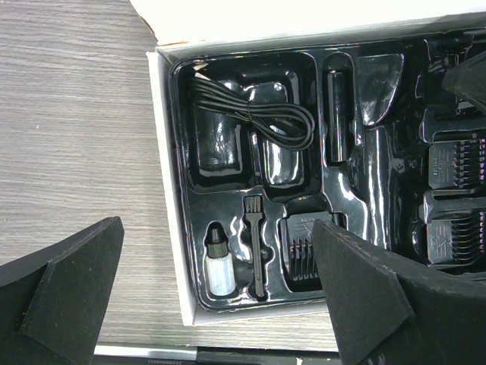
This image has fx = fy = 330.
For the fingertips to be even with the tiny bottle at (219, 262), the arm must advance 34 millimetres.
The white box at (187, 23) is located 141 millimetres from the end effector's fingertips.
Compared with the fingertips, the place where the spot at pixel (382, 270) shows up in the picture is lower.
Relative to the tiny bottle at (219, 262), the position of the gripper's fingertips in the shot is higher.
